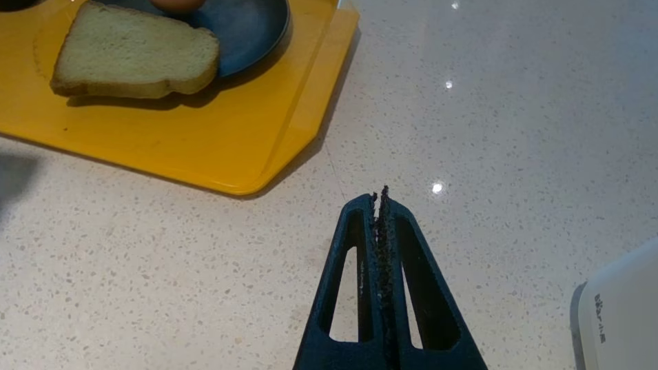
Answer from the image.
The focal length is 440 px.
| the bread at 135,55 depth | 37.4 cm. |
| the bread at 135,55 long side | 12.6 cm. |
